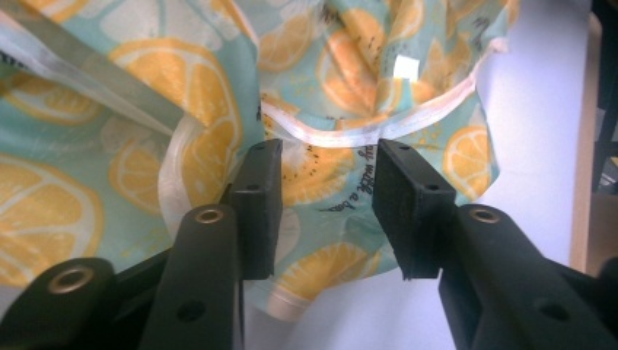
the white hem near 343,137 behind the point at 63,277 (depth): 2 inches
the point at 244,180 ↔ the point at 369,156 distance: 2 inches
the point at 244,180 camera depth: 3 inches
